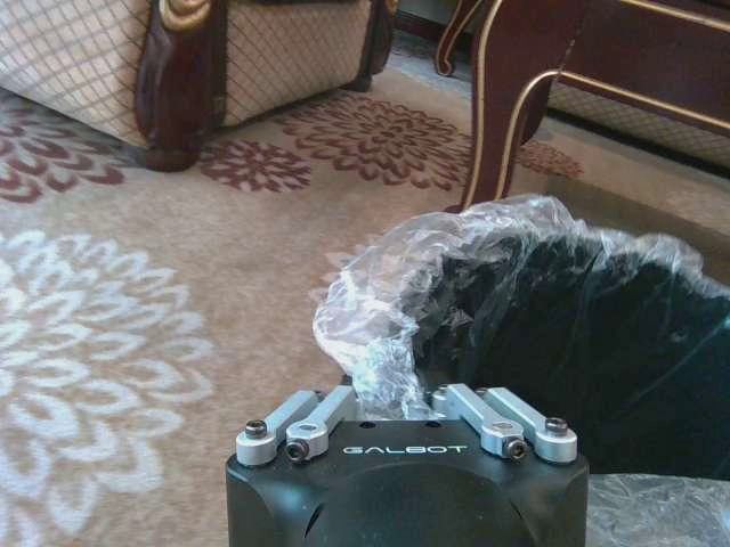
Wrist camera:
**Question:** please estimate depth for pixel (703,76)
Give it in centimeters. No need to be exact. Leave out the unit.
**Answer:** 52

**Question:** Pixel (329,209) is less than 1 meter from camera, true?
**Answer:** yes

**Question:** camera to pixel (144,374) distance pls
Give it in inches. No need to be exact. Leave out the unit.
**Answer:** 18

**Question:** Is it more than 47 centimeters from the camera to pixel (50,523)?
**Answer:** no

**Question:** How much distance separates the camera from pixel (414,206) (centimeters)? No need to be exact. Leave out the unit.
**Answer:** 89

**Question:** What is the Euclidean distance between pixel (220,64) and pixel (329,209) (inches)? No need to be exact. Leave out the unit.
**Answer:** 12

